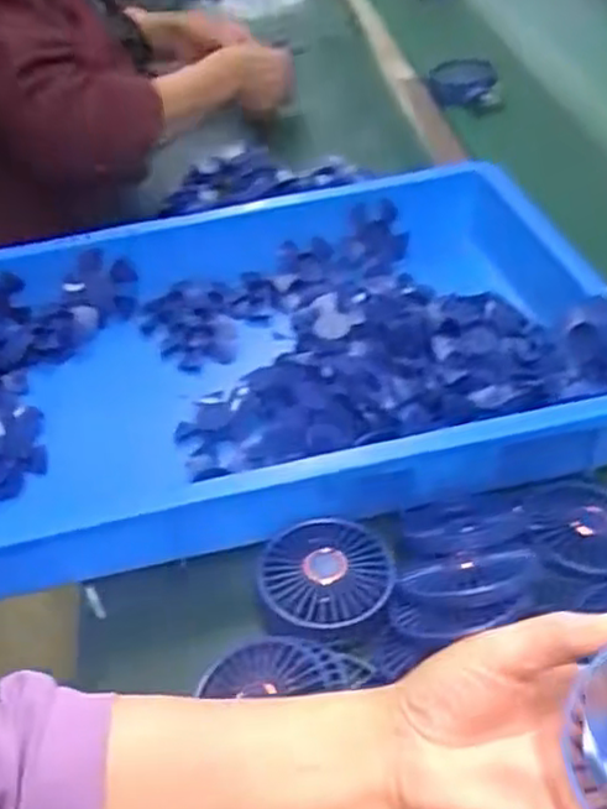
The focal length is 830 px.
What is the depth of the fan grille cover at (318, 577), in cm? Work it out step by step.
Opposite edges: (256, 577), (396, 577)
Real size: about 9.1 cm
Size in the image = 396 - 256 = 140 px
Depth = focal length * real size / size in the image = 830 * 9.1 / 140 = 54.0 cm
